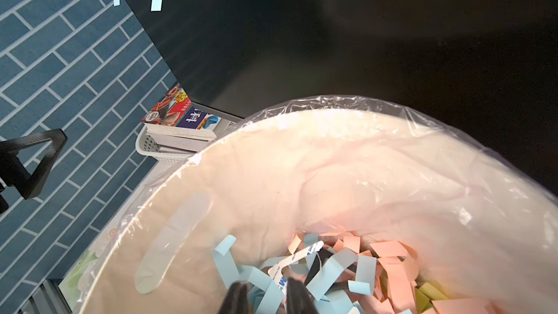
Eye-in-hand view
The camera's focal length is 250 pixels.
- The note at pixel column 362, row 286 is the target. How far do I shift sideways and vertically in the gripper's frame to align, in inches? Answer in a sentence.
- In the tool frame, pointing the fingers straight at the note at pixel column 362, row 286 calls for a shift of 4.0 inches to the right and 5.5 inches down.
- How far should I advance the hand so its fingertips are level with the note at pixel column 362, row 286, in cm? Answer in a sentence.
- The note at pixel column 362, row 286 lies ahead of the gripper tips, along the gripper axis, by 10.5 centimetres.
